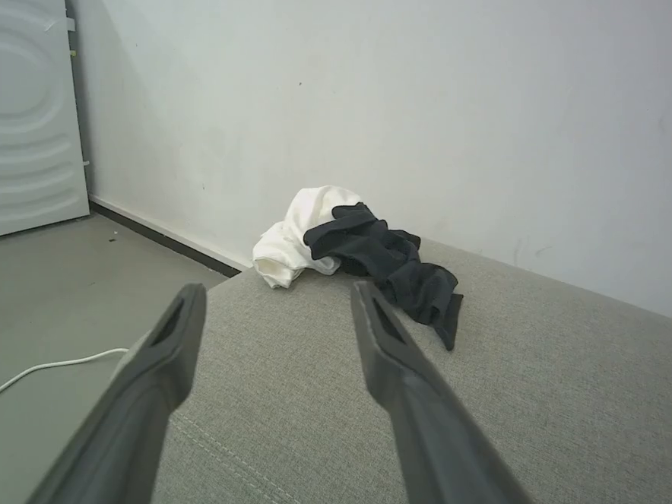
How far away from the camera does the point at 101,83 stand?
3.869 ft

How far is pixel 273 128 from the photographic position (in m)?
0.89

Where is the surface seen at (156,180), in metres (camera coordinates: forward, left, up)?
(1.202, 0.608, 0.242)

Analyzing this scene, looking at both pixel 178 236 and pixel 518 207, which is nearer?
pixel 518 207

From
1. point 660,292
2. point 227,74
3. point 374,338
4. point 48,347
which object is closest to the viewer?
point 374,338

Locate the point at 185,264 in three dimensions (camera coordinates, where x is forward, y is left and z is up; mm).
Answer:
(1193, 498, -45)

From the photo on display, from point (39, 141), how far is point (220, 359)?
1286 millimetres

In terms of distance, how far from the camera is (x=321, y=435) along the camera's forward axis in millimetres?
279

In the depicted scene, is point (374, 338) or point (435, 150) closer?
point (374, 338)

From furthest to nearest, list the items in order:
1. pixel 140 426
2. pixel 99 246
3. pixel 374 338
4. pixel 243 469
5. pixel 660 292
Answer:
pixel 99 246, pixel 660 292, pixel 243 469, pixel 374 338, pixel 140 426

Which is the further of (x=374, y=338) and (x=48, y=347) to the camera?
(x=48, y=347)

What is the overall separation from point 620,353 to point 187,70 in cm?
107.7

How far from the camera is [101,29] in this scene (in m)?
1.09

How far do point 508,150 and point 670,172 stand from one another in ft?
0.73

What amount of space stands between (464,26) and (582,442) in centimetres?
62.8

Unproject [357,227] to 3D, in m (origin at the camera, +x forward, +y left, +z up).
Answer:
(0.461, -0.025, 0.029)

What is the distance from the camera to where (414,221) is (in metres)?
0.80

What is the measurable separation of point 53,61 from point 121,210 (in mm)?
554

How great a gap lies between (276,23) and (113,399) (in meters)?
0.91

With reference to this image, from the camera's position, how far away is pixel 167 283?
42.31 inches

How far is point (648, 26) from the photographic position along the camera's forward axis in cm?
53.4

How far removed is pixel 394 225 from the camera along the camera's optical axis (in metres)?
0.82

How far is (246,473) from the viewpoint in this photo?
0.836 ft
